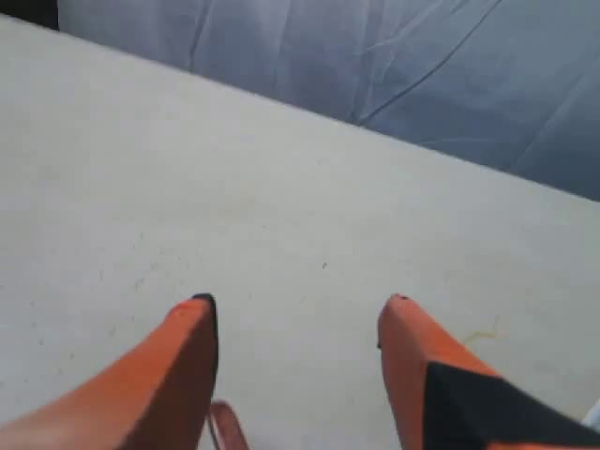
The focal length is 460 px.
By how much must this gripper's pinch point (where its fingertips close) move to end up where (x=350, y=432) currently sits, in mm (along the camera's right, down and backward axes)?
(33, 120, -191)

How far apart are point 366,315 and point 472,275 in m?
0.133

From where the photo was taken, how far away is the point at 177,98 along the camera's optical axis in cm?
51.5

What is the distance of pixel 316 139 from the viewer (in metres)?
0.536

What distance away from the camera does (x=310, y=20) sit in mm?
623

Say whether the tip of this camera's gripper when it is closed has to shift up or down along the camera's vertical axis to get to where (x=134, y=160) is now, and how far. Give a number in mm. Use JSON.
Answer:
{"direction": "up", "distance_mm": 72}

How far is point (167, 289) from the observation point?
347 millimetres

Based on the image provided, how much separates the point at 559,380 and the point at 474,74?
411mm

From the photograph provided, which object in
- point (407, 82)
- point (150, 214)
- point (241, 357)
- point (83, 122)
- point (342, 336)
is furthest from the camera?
point (407, 82)

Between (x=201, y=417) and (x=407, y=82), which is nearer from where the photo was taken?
(x=201, y=417)

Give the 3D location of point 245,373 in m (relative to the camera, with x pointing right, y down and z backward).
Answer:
(-0.037, 0.116, -0.318)

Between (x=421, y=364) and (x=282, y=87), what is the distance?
0.648m

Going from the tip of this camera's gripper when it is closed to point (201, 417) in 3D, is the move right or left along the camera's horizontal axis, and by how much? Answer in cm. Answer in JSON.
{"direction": "left", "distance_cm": 2.4}

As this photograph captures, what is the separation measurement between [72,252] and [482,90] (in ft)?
1.836

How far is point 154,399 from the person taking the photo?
0.235 ft

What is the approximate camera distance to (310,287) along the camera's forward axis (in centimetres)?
38.6

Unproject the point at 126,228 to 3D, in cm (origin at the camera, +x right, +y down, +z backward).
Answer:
(-14.0, 1.9, -37.5)

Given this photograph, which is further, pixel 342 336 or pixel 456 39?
pixel 456 39

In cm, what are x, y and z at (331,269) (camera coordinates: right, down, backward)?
(2.9, 5.7, -40.5)

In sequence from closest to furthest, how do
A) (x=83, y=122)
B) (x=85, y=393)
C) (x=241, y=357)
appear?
(x=85, y=393)
(x=241, y=357)
(x=83, y=122)

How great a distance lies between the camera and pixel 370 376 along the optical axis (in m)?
0.344

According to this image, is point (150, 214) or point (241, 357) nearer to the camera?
point (241, 357)

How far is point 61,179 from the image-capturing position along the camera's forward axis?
392mm

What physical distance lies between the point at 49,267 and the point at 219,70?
43.4 centimetres

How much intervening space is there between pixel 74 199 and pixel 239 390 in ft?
0.676

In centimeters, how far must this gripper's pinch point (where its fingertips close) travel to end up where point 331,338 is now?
24.9

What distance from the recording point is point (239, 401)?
305mm
